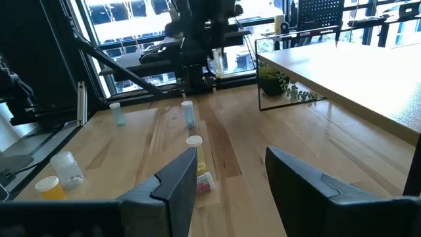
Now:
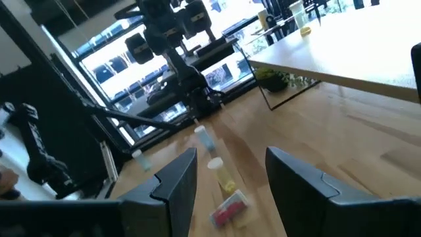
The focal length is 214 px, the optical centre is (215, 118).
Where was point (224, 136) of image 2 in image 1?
[207, 119]
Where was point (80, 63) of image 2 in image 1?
out of view
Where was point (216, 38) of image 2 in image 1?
[229, 23]
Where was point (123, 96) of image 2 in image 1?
[113, 46]
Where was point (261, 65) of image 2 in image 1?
[270, 64]
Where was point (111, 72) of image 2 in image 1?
[109, 16]
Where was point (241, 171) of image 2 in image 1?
[215, 156]
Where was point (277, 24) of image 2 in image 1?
[290, 34]
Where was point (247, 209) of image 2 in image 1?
[211, 192]
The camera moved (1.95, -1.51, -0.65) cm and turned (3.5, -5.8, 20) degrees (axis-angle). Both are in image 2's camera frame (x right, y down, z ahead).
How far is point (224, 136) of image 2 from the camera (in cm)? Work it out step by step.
Match in image 1: (207, 119)
Lens distortion: small
With the camera's turn undone = (207, 119) rotated by (-3.5, 5.8, -20) degrees = (231, 131)
Parallax in x = 231 - 224 = 7 px, too small to triangulate
Depth ≈ 56.2 cm
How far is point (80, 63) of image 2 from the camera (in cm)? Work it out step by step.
Match in image 1: out of view, so can't triangulate
Depth ≈ 276.9 cm
